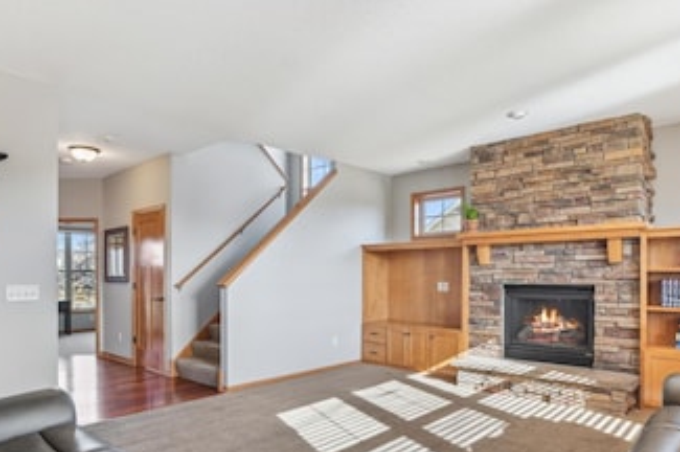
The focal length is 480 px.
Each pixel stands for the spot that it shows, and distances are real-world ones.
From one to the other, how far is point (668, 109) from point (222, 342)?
182 inches

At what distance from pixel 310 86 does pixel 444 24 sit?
3.91ft

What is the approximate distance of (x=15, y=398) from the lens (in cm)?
205

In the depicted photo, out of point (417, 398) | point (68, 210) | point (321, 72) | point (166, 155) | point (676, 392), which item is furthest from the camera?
point (68, 210)

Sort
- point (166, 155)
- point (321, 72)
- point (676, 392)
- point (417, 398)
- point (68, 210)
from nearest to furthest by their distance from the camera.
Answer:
point (676, 392)
point (321, 72)
point (417, 398)
point (166, 155)
point (68, 210)

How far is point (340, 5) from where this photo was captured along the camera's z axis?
2.62m

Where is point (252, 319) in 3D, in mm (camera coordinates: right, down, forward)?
(-949, 1043, 5118)

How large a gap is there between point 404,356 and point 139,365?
3443 mm

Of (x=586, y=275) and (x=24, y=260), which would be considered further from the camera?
(x=586, y=275)

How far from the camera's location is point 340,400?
4304 millimetres

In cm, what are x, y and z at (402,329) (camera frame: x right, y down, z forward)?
(80, 136, 599)

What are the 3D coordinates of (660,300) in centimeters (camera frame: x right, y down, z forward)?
(292, 71, 431)

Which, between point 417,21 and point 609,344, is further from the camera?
point 609,344

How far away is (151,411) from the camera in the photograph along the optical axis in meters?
4.06

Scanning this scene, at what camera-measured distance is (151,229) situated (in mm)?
6116

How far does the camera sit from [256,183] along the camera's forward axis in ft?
22.3

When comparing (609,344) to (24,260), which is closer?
(24,260)

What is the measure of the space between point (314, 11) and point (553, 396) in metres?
3.75

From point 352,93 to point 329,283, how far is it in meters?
2.82

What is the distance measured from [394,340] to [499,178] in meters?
2.36

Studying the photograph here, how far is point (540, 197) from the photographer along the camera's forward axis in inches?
194

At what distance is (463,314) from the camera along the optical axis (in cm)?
532

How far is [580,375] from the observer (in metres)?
4.23
